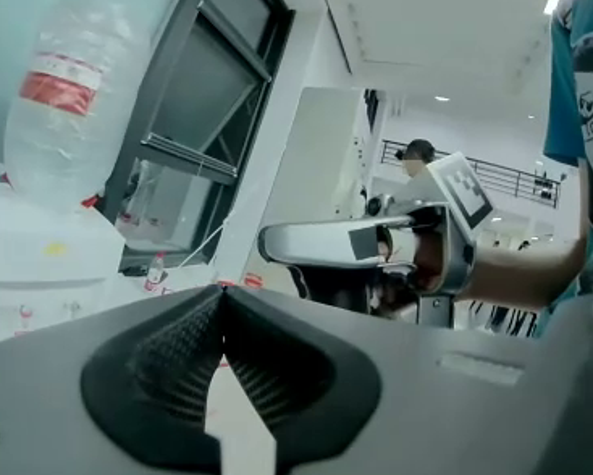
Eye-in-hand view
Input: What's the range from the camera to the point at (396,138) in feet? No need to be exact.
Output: 22 feet
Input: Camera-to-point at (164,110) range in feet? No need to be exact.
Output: 4 feet
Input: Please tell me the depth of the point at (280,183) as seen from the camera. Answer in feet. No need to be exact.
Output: 5 feet
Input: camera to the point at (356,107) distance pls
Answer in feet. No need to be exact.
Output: 5 feet
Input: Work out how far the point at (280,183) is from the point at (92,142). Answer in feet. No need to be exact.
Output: 4 feet
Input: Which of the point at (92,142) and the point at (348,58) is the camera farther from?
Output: the point at (348,58)
